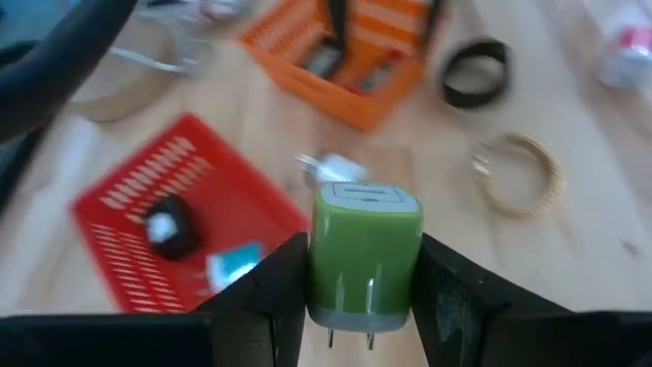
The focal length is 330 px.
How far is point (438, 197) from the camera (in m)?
0.242
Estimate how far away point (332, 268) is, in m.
0.085
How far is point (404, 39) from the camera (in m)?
0.296
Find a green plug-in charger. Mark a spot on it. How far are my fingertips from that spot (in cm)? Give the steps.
Where the fingertips would meet: pixel (358, 244), depth: about 11.0 cm
Green plug-in charger: pixel (364, 250), depth: about 8.3 cm
Forward = object depth - fingertip depth = 8.3 - 11.0 = -2.7 cm
Right of the fingertips: about -0.1 cm
Down from the fingertips: about -0.3 cm
Distance = sqrt(forward^2 + right^2 + down^2) = sqrt((-2.7)^2 + (-0.1)^2 + (-0.3)^2) = 2.7 cm
